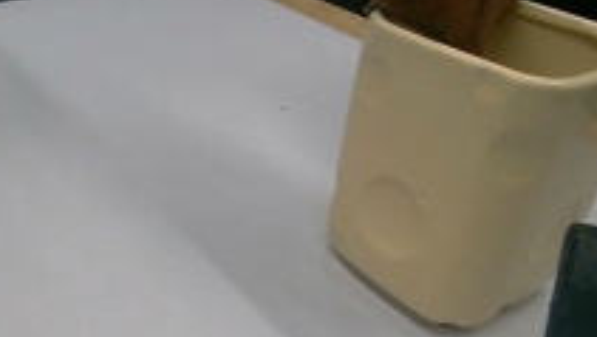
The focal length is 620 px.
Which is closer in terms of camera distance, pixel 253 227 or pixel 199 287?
pixel 199 287

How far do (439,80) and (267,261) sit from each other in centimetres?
11.2

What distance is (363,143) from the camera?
0.25 metres

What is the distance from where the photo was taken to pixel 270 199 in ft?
1.05

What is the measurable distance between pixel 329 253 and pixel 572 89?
127 mm

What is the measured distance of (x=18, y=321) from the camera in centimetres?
22.4

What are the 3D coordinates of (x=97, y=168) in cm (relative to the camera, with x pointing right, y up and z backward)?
(-11.0, 0.0, -32.5)

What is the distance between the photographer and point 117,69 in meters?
0.44

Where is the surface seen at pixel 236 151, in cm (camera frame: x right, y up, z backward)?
(-3.7, 1.0, -35.8)

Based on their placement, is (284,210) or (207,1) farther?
(207,1)

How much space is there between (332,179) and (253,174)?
1.72 inches

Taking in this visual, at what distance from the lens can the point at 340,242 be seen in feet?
0.90

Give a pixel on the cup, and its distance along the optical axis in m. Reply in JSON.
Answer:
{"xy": [485, 182], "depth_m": 0.215}

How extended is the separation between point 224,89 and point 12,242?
0.20 meters

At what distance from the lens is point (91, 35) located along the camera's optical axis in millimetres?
486

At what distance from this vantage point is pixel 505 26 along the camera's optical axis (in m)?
0.28

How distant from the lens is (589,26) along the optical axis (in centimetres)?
25.6
